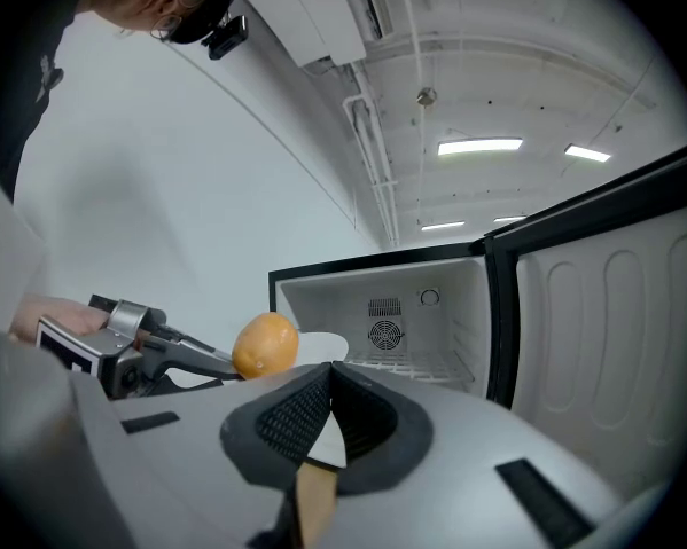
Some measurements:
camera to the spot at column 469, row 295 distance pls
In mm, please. Its depth is about 253 millimeters.
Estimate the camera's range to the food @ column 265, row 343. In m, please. Approximately 0.166 meters.
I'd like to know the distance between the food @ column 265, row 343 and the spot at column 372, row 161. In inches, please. I'd say 85.9 inches.
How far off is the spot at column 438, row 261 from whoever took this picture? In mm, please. Estimated at 231 millimeters.
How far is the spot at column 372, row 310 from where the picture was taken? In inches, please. It's roughly 18.1 inches from the lens.
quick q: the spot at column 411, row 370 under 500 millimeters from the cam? Yes
